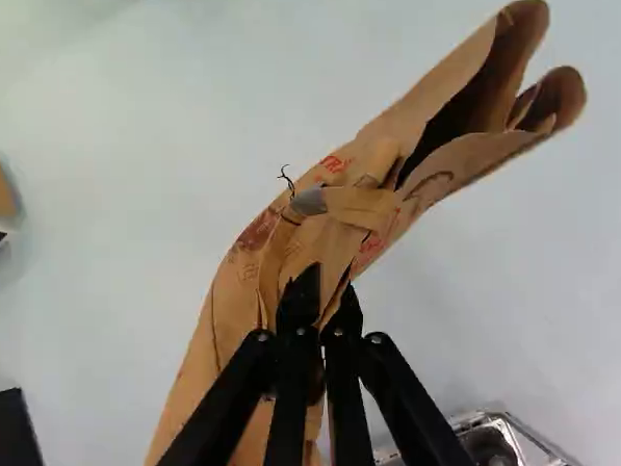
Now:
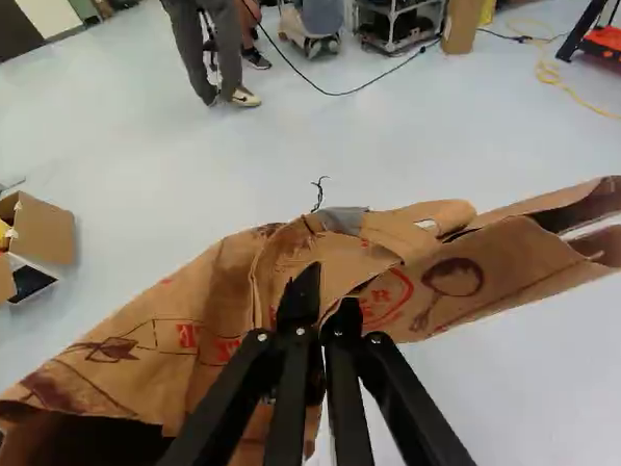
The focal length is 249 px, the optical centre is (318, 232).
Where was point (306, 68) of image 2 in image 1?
out of view
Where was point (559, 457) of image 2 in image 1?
[556, 338]
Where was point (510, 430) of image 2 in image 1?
[511, 319]
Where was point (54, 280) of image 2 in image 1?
[4, 234]
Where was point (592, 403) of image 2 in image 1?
[593, 287]
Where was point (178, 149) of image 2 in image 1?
[96, 44]
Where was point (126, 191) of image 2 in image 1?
[48, 114]
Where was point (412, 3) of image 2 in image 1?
out of view
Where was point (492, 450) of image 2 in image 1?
[493, 338]
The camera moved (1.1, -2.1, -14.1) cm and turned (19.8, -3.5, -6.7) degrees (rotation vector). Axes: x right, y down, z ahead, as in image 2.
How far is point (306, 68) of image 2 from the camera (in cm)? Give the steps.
In image 1: out of view, so can't triangulate
Estimated depth: about 210.0 cm
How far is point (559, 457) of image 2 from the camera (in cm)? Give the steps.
In image 1: (556, 338)
Lens distortion: too large to triangulate
Estimated depth: about 64.2 cm
